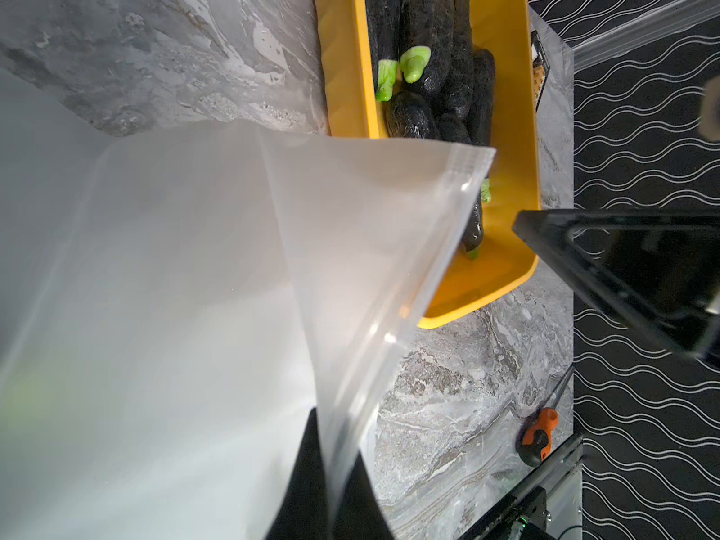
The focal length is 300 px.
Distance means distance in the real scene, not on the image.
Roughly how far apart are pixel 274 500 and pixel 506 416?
0.381m

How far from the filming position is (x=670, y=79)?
0.573 m

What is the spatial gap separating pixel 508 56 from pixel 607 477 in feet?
2.432

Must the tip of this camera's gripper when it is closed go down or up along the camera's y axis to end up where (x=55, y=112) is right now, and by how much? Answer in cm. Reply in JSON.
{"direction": "up", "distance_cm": 12.3}

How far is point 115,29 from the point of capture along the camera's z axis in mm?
153

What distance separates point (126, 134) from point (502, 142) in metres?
0.363

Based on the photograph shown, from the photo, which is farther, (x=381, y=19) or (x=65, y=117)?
(x=381, y=19)

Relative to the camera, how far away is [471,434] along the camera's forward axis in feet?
1.360

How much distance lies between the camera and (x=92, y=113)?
14.9cm

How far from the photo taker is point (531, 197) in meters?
0.354

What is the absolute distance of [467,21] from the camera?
1.030 feet

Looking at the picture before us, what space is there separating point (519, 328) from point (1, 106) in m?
0.575

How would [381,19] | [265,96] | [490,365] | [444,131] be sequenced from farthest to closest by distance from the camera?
[490,365], [444,131], [381,19], [265,96]

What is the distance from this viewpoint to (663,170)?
58.3 cm

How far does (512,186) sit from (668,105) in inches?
18.20

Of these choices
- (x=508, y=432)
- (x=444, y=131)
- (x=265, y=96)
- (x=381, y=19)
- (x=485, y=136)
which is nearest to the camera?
(x=265, y=96)

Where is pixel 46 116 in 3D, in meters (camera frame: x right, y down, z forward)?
(-0.162, -0.074, 0.137)

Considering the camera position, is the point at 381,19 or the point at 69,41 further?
the point at 381,19

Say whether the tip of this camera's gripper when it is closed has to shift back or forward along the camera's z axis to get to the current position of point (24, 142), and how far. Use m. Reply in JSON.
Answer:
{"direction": "forward", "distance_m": 0.035}

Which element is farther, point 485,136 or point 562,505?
point 562,505

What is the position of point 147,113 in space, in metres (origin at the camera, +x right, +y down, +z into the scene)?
(-0.127, -0.088, 0.166)

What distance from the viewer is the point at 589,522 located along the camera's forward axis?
67.4cm

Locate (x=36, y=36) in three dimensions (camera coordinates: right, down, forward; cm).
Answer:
(-16.4, -11.1, 13.3)

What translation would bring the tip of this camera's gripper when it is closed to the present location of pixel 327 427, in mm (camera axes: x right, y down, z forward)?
(0, -6, -13)

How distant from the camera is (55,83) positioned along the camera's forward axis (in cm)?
13.9

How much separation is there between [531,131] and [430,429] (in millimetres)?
328

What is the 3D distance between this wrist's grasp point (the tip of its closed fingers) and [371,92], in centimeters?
17.7
